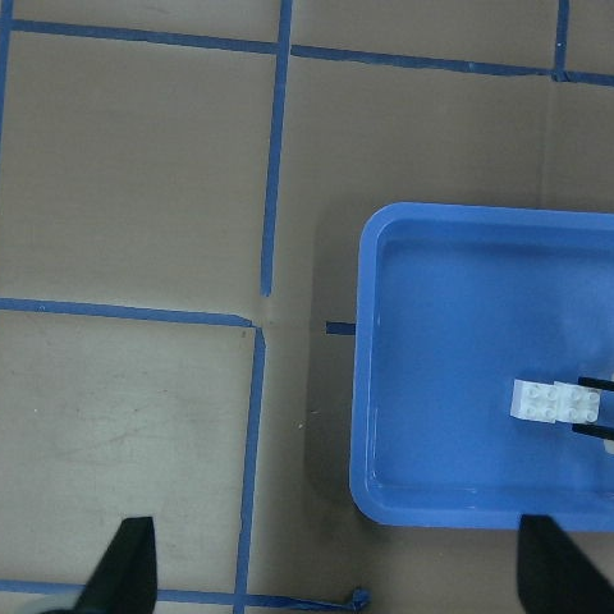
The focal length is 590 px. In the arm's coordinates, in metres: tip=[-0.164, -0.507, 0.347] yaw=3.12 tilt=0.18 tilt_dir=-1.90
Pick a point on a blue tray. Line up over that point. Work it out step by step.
Blue tray: pixel (482, 297)
Going straight down, the gripper lands at: (290, 397)
Gap right in the image: about 0.173 m
Gap up in the image: about 0.085 m
Image right, in the arm's axes = (cos(yaw), sin(yaw)) = (cos(3.12), sin(3.12)) = (-1.000, 0.022)
Image up, in the arm's axes = (-sin(yaw), cos(yaw)) = (-0.022, -1.000)
Move = gap right * image right + gap up * image up = 0.173 * (-1.000, 0.022) + 0.085 * (-0.022, -1.000) = (-0.175, -0.081) m
New position = tip + move = (-0.164, -0.507) + (-0.175, -0.081) = (-0.339, -0.588) m
Distance to move = sqrt((-0.175)^2 + (-0.081)^2) = 0.193 m
Lined up to begin with (within 0.02 m)? 0.193 >= 0.02, so no
